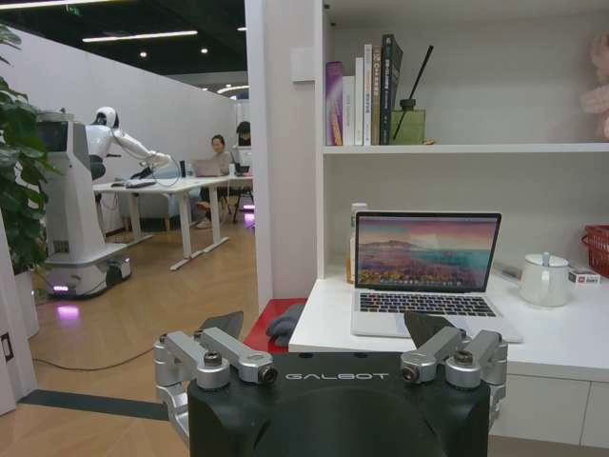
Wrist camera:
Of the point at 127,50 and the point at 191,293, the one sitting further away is the point at 127,50.
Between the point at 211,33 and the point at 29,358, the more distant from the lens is the point at 211,33.
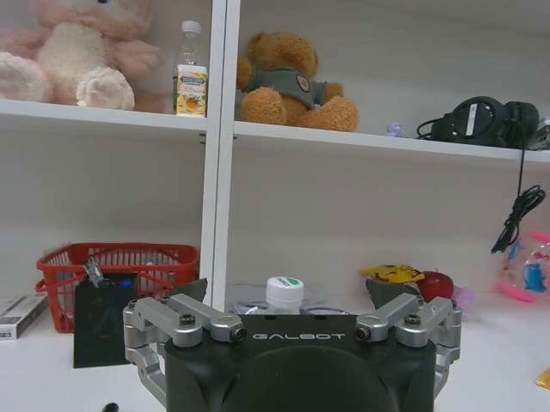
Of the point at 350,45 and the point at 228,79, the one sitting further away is the point at 350,45.
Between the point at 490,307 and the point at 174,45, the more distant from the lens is the point at 490,307.
